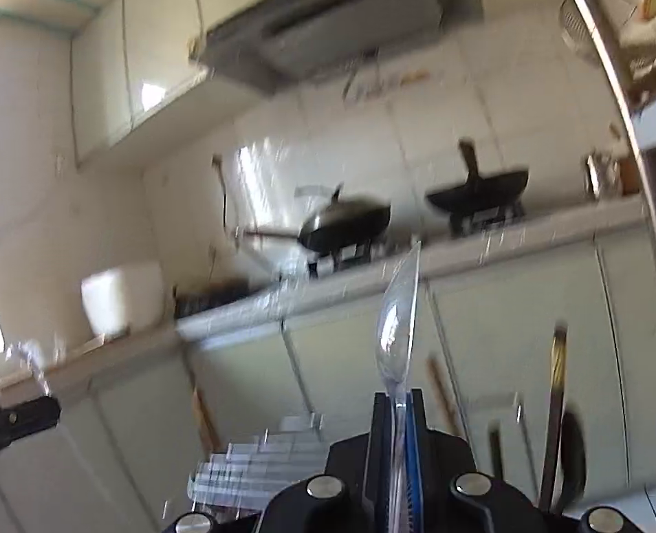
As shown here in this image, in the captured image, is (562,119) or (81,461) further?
(562,119)

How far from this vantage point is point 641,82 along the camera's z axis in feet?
0.958

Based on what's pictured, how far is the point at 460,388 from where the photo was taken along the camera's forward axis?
93.6 centimetres

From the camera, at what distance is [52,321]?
1331 millimetres

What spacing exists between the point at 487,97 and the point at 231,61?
902mm

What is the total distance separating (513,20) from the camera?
1.269 meters

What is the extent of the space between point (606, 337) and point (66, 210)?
1913 mm

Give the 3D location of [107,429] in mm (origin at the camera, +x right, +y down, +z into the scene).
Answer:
(-574, 389, 914)

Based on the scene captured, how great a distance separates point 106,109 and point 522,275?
65.51 inches

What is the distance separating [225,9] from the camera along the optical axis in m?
1.249

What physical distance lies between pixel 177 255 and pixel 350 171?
0.919 metres

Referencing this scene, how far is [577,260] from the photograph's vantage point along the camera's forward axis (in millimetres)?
801

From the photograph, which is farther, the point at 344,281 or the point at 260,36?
the point at 260,36

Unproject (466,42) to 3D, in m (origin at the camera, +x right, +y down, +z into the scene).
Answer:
(0.472, -0.835, 1.348)

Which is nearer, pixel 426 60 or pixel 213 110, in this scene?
pixel 426 60

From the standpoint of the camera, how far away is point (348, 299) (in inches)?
40.11

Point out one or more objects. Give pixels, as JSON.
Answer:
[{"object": "clear plastic spoon", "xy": [400, 313]}]

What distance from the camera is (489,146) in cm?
136.7
